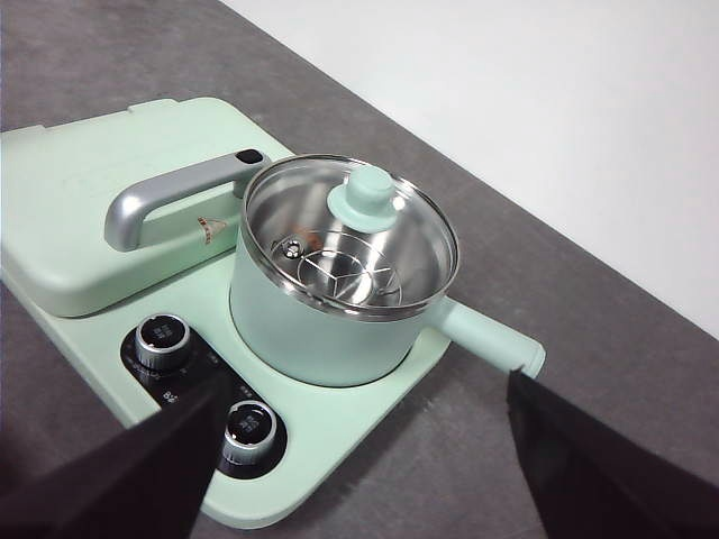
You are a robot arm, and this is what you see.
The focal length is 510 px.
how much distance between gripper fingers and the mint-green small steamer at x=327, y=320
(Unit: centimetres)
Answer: 19.1cm
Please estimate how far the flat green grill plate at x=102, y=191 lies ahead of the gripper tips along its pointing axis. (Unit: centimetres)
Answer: 27.5cm
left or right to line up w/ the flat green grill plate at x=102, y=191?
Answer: Left
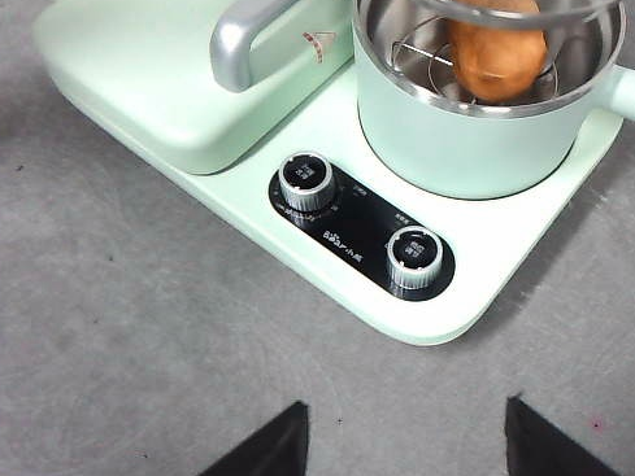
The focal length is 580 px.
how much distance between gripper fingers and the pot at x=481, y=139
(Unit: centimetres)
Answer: 22.7cm
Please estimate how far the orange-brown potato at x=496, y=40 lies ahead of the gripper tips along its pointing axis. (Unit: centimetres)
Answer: 25.8cm
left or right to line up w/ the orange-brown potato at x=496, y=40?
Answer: Right
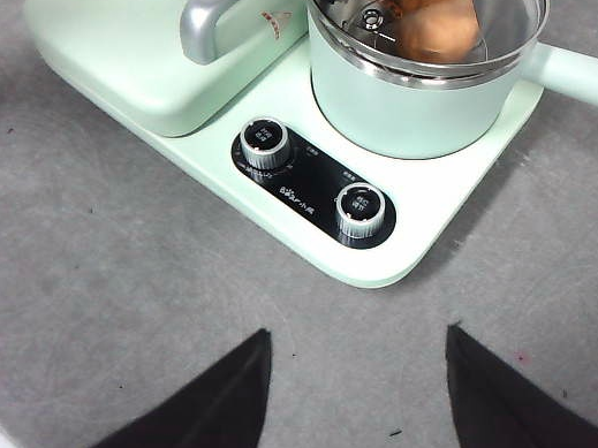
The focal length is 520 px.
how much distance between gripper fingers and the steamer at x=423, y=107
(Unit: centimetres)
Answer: 22.9cm
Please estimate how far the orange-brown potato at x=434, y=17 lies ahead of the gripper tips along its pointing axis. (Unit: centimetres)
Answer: 25.9cm
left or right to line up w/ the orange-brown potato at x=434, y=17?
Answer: Right
